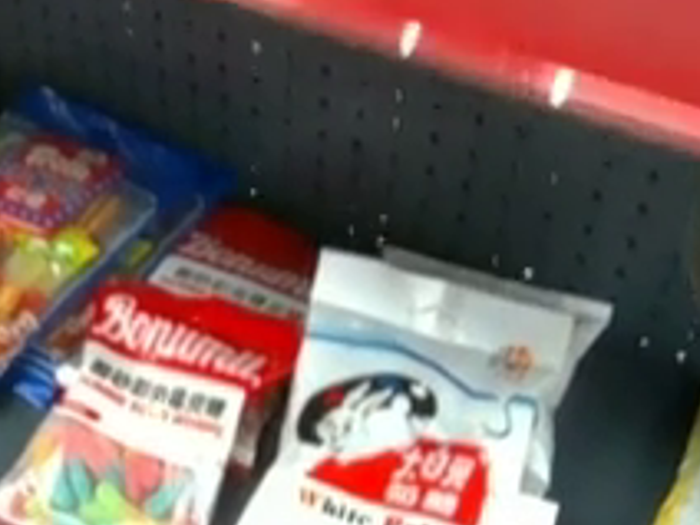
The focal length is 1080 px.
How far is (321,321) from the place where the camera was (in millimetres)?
610

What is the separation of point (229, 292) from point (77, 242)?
102 mm

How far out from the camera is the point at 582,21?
0.695 ft

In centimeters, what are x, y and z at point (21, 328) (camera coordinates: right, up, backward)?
(-19.2, -3.9, -61.5)

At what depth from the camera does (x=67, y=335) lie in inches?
25.04

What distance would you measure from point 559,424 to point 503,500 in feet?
0.345

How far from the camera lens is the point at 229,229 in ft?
2.382

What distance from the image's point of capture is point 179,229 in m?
0.709

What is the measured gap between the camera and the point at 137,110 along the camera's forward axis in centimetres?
76.0

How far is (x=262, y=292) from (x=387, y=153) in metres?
0.116

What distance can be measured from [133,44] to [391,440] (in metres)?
0.330

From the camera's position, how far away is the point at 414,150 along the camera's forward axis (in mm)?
674

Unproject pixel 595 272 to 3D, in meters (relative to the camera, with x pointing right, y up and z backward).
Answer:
(0.142, -0.006, -0.672)

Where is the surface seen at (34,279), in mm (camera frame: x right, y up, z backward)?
(-192, -10, -643)

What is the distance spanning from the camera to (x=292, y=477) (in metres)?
0.555

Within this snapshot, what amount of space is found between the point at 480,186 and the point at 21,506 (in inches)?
12.75

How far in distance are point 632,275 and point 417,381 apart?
15.7cm

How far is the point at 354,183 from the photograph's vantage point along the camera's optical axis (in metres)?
0.712
